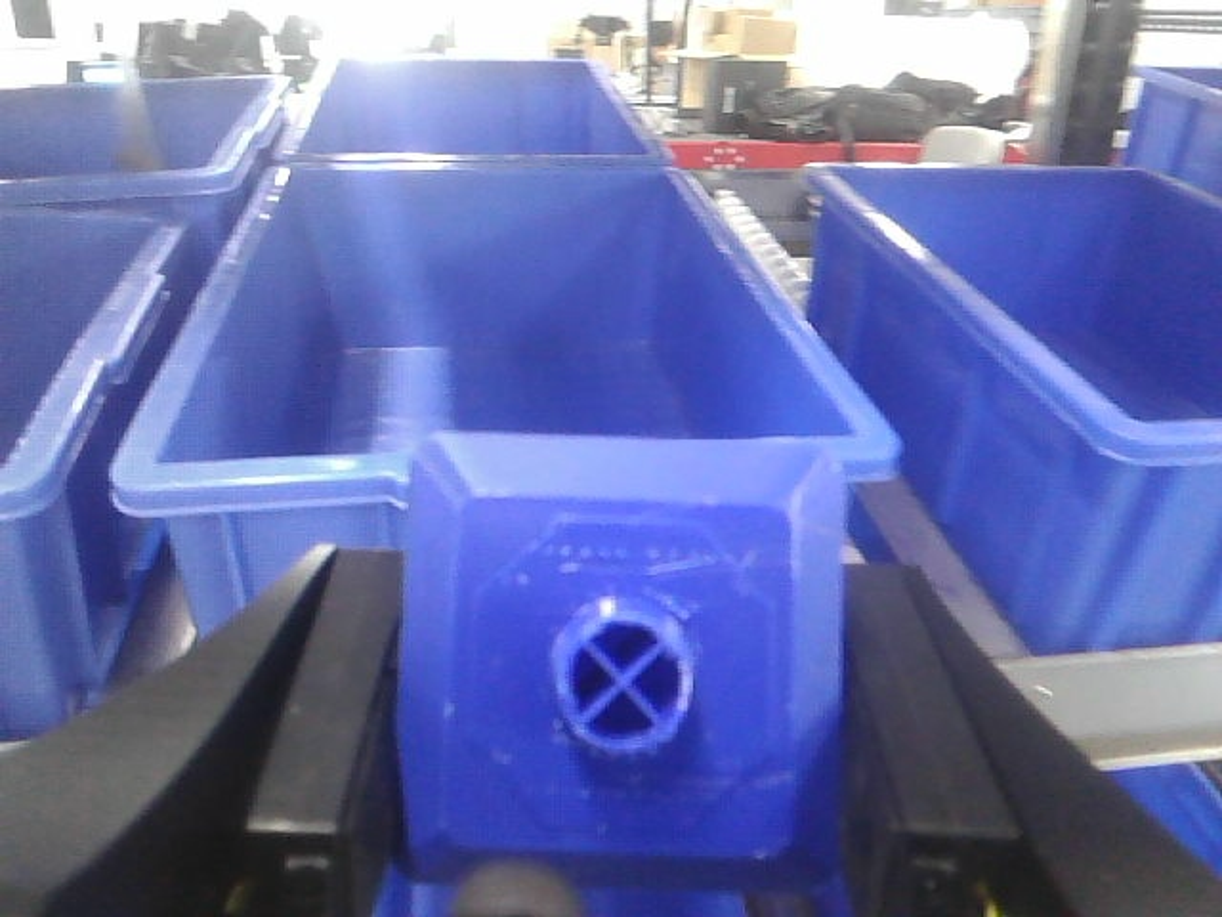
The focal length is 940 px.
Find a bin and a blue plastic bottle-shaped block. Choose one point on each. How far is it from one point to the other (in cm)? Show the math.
Bin: pixel (384, 306), depth ≈ 81.5 cm
Blue plastic bottle-shaped block: pixel (621, 688), depth ≈ 8.8 cm
Offset across the image ≈ 21.8 cm
Depth offset = 81.5 - 8.8 = 72.7 cm
Total distance = √(offset across the image² + depth offset²) = √(21.8² + 72.7²) = 75.9 cm
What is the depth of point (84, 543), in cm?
47.0
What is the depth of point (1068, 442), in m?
0.51
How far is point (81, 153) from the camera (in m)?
0.99
